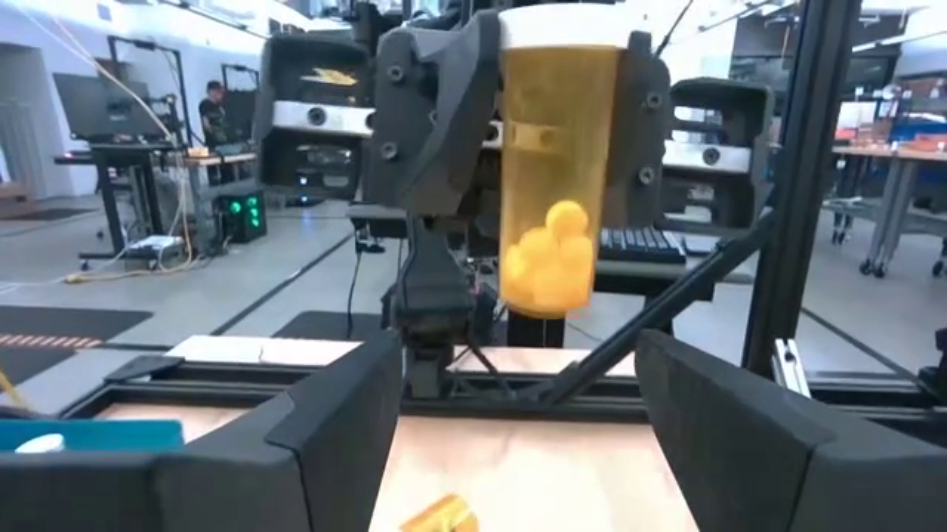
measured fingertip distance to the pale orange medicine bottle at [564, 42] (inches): 2.6
